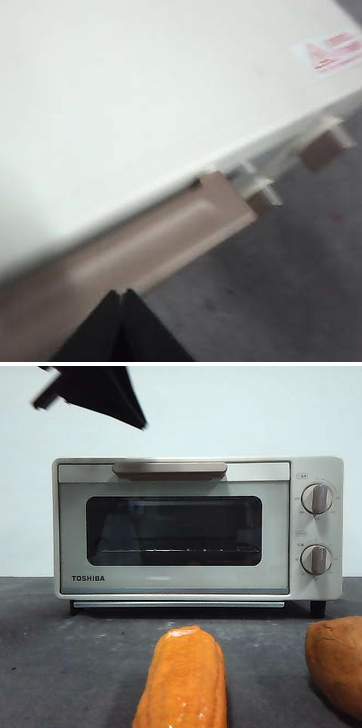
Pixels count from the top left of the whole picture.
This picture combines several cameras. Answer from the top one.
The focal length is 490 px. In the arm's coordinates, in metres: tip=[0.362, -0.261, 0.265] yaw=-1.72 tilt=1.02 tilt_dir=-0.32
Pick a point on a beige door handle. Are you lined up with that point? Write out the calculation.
Beige door handle: pixel (92, 276)
Spot straight below the gripper: (103, 336)
Gap right in the image ≈ -0.001 m
Gap up in the image ≈ 0.026 m
Image right, in the arm's axes = (cos(yaw), sin(yaw)) = (cos(-1.72), sin(-1.72)) = (-0.149, -0.989)
Image up, in the arm's axes = (-sin(yaw), cos(yaw)) = (0.989, -0.149)
Move = gap right × image right + gap up × image up = -0.001 × (-0.149, -0.989) + 0.026 × (0.989, -0.149) = (0.026, -0.003) m
Target = tip + move = (0.362, -0.261) + (0.026, -0.003) = (0.388, -0.264) m
Distance to move = √(0.026² + (-0.003)²) = 0.026 m
Lined up (within 0.02 m)? 0.026 ≥ 0.02, so no
